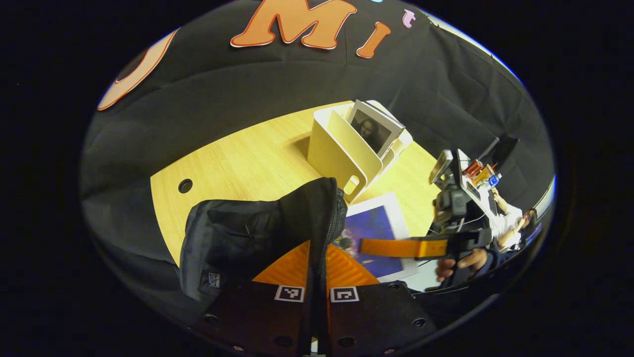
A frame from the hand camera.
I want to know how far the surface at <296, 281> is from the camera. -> around 3.0 inches
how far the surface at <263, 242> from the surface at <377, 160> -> around 14.8 inches
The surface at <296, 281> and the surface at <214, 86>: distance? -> around 20.4 inches
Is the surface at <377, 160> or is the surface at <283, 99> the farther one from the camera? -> the surface at <283, 99>
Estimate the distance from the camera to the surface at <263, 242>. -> around 13.0 inches
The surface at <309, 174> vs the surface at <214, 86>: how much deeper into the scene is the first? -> around 8.6 inches
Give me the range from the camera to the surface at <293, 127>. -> around 25.1 inches
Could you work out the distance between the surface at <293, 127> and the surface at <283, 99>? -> around 5.7 inches
